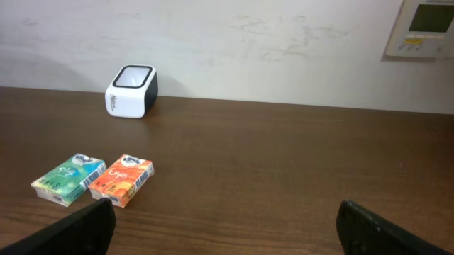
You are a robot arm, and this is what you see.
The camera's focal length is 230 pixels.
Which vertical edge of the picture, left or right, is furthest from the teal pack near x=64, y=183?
Right.
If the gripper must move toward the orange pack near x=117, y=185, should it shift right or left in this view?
Left.
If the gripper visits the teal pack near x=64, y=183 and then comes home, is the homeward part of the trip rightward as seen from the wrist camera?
Yes.
